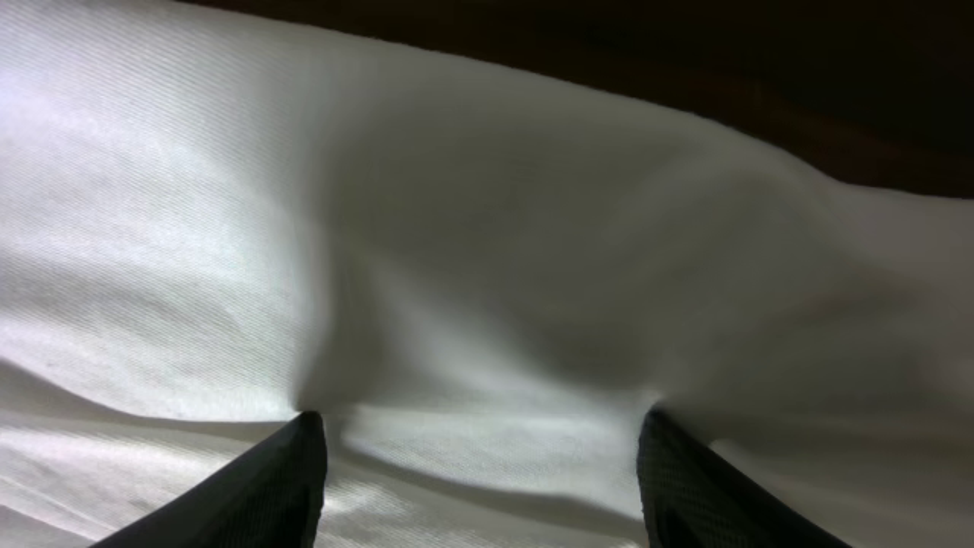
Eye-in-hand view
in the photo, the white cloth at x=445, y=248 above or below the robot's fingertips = above
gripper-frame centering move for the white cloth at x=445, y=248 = left: 1 centimetre and up: 4 centimetres
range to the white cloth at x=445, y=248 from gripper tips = 4 centimetres
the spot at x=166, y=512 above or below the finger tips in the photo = below
